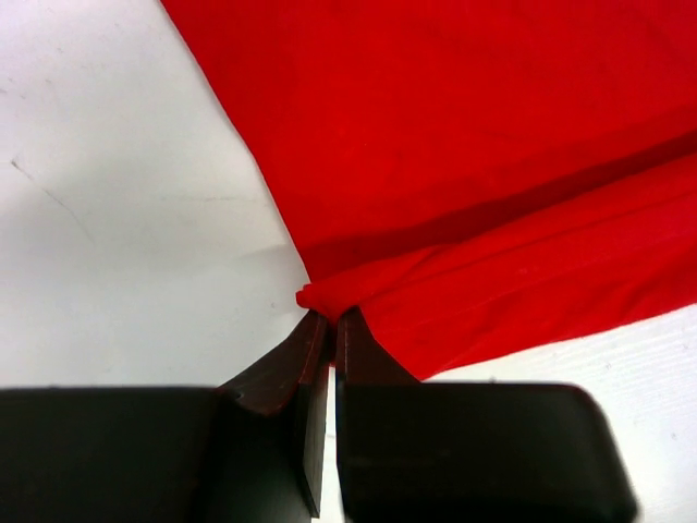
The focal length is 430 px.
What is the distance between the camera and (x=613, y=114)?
0.533 ft

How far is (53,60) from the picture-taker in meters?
0.145

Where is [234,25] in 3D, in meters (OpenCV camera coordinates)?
(-0.039, -0.082, 0.142)

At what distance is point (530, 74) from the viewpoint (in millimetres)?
155

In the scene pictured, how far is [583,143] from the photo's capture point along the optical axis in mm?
167

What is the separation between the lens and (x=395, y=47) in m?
0.148

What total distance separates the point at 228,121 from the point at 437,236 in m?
0.095

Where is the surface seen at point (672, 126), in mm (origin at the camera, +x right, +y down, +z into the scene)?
(126, -55, 165)

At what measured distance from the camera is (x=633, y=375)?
22.5 cm

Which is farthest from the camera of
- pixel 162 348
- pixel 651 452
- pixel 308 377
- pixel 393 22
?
pixel 651 452

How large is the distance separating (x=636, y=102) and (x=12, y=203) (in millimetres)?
247

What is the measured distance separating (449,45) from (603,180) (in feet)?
0.280

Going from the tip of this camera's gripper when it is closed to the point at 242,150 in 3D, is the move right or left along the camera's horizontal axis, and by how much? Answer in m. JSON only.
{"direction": "left", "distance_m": 0.036}

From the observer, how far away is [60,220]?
0.171m

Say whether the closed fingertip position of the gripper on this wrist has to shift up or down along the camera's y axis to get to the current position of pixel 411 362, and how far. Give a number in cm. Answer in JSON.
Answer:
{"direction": "down", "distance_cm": 2.9}

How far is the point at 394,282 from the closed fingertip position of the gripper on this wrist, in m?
0.041

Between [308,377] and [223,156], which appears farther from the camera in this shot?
[223,156]

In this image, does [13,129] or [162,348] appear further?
[162,348]

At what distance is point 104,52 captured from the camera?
5.69 inches

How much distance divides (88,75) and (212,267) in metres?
0.083

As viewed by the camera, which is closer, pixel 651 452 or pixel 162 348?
pixel 162 348

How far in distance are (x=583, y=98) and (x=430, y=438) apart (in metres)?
0.169

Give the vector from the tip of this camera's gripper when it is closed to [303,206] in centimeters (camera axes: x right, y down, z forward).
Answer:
(-1.4, -4.1, 2.3)

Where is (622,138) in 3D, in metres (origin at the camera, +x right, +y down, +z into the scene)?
(0.107, -0.051, 0.167)

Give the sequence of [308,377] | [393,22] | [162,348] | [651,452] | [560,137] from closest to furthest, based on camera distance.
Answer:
[308,377] < [393,22] < [560,137] < [162,348] < [651,452]

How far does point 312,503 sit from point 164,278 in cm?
12.3

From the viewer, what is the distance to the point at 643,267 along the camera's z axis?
0.187 m
